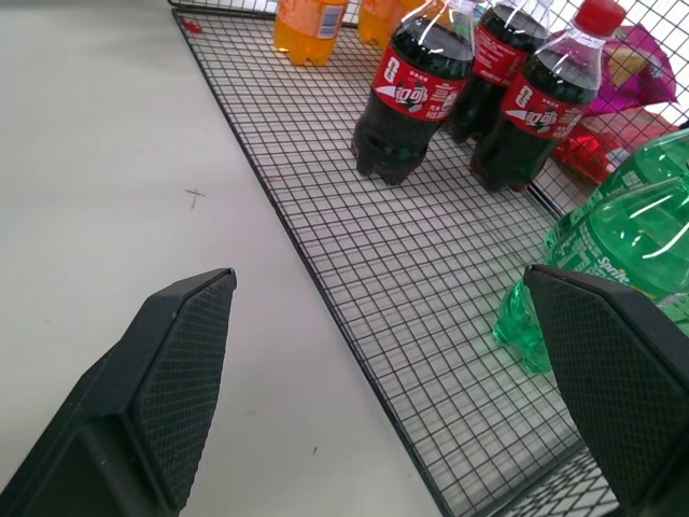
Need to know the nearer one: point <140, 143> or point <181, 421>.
point <181, 421>
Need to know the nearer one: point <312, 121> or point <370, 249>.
point <370, 249>
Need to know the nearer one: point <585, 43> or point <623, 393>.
point <623, 393>
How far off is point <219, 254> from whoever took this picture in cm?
26.1 centimeters
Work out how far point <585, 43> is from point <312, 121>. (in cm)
22.0 centimeters
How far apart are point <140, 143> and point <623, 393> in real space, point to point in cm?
31.1 centimeters
